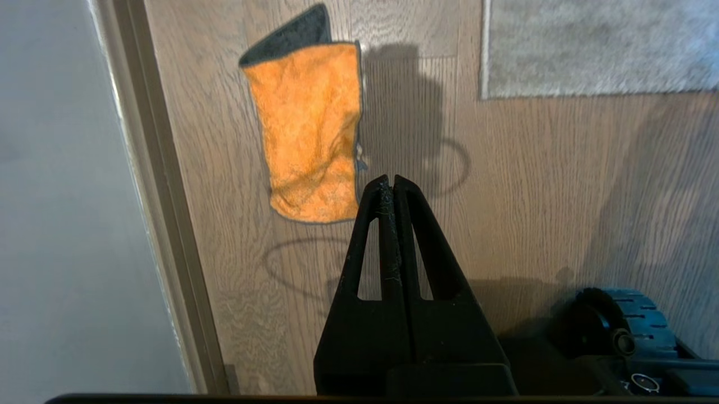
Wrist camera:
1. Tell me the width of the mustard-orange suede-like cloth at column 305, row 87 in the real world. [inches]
Best guess: 4.7 in.
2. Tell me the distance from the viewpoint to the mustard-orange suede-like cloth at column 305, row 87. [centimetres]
I'd say 44.6 cm.
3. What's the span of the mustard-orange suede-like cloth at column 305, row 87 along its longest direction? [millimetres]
I'd put the mustard-orange suede-like cloth at column 305, row 87 at 223 mm.
